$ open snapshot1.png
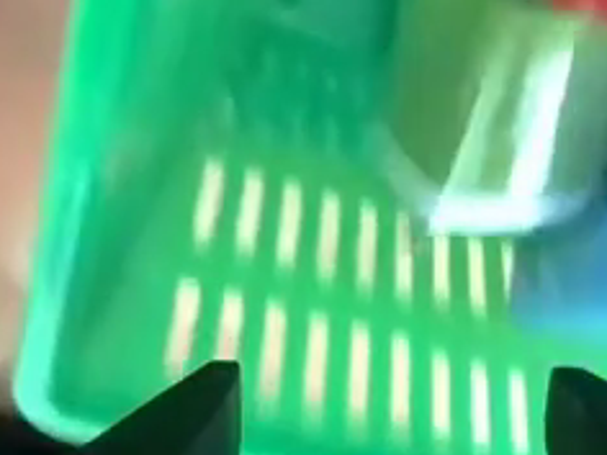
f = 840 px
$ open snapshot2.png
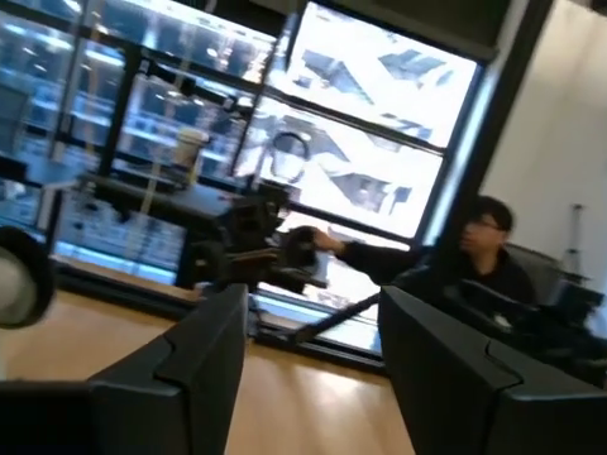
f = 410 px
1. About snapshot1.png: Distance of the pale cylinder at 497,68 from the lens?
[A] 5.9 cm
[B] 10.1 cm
B
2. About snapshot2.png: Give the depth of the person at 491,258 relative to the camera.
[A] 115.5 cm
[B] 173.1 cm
B
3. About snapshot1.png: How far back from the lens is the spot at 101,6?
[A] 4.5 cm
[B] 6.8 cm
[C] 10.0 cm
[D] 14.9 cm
B
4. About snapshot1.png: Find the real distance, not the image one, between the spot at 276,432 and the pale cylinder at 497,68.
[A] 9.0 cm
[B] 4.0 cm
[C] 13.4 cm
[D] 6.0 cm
D
